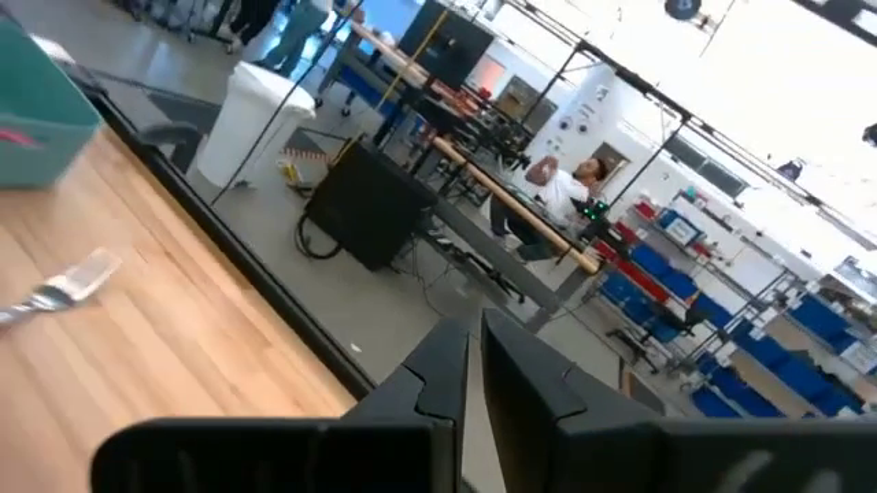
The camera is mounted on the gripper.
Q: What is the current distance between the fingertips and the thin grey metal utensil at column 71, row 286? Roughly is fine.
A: 0.39 meters away.
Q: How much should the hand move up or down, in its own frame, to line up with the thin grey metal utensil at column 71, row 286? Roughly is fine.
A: Move 0.10 meters down.
